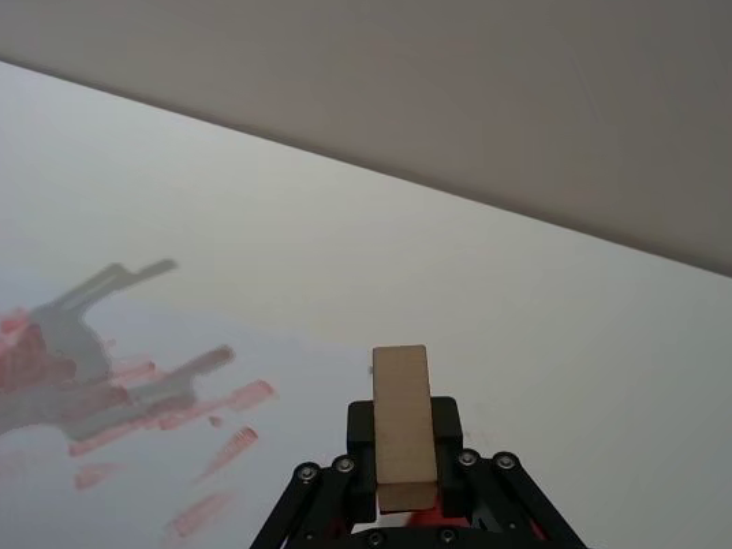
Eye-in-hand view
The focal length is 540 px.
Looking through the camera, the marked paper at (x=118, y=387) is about 27.4 centimeters away.
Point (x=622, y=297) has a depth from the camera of 33.1 centimeters.
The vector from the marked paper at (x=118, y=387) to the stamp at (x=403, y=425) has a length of 18.2 centimeters.
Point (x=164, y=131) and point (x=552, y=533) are 40.7 centimeters apart.
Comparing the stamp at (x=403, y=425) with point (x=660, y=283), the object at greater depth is point (x=660, y=283).
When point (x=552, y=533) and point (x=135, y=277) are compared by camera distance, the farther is point (x=135, y=277).
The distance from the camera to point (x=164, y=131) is 42.8 centimeters.
